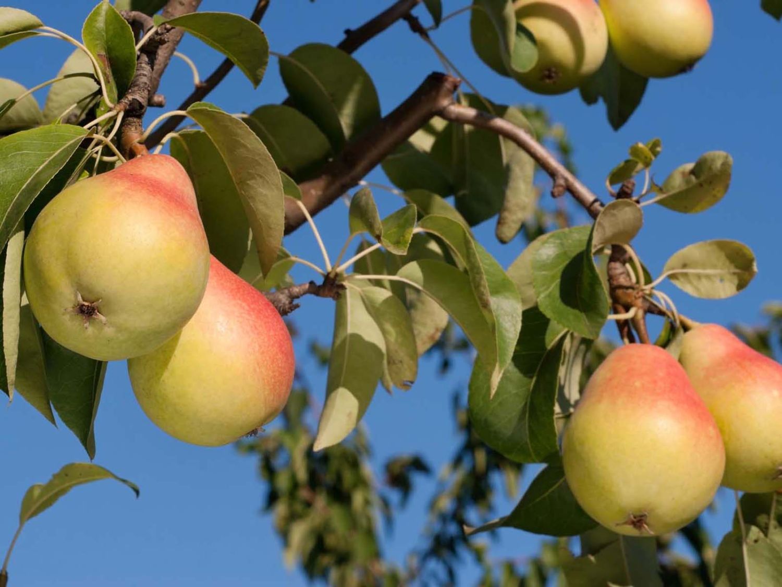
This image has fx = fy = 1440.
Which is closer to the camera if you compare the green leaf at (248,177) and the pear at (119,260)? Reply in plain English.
the pear
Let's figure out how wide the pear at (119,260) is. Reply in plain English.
7.1 cm or so.
